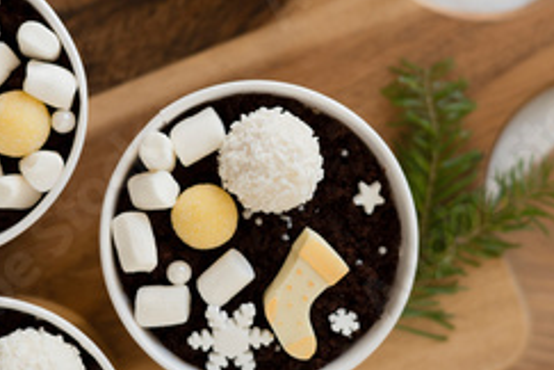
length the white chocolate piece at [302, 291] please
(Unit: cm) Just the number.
3.4

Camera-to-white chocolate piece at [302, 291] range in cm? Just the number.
41.3

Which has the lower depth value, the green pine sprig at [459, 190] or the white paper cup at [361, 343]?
white paper cup

